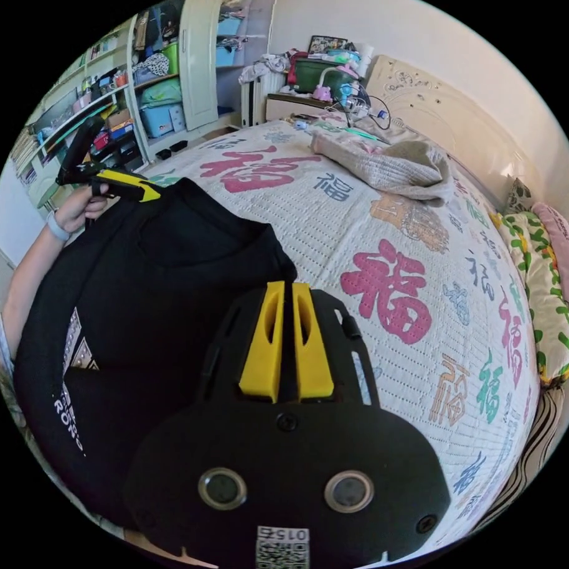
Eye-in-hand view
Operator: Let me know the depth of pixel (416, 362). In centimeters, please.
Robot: approximately 14.6 cm
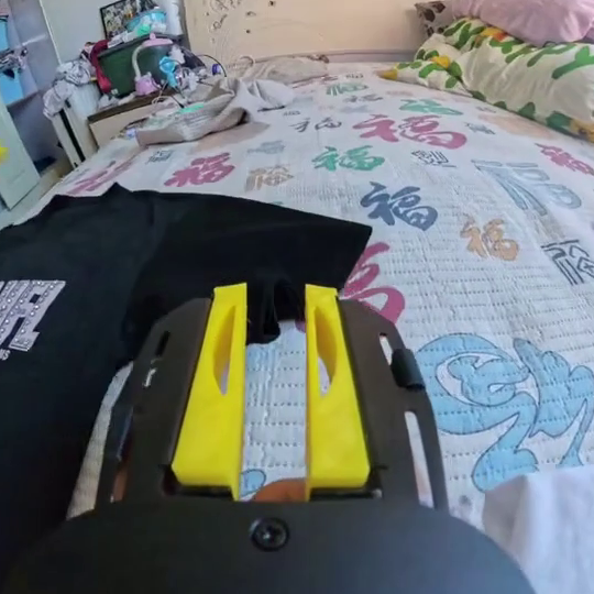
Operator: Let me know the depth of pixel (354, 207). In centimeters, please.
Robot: approximately 34.0 cm
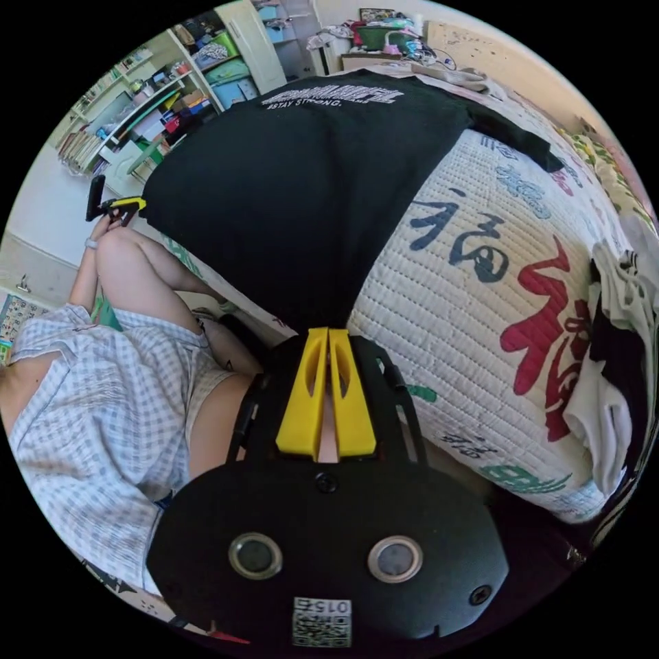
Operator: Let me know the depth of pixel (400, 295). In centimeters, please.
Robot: approximately 13.5 cm
